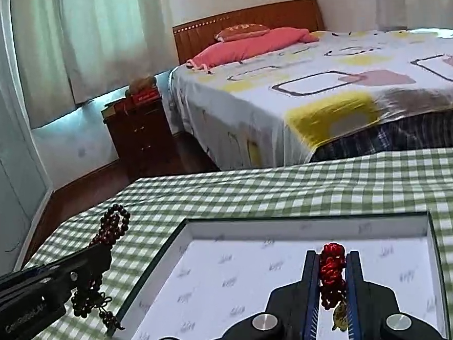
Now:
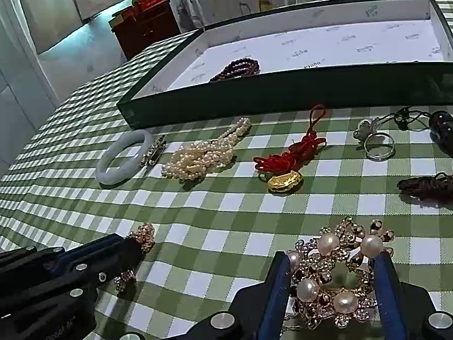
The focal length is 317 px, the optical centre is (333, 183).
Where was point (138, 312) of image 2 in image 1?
out of view
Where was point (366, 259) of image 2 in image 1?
out of view
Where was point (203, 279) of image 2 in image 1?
out of view
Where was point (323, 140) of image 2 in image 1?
out of view
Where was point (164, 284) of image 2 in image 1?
out of view
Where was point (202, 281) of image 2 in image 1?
out of view
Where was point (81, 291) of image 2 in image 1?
on the gripper
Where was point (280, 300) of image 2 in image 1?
on the gripper
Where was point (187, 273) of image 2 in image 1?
out of view
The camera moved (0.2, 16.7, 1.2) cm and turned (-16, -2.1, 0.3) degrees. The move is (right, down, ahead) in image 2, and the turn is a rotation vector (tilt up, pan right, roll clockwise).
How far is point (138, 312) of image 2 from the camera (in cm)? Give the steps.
In image 1: out of view, so can't triangulate
Depth by eye ≈ 14.3 cm
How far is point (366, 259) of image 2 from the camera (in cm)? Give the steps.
In image 1: out of view, so can't triangulate
Depth by eye ≈ 12.3 cm
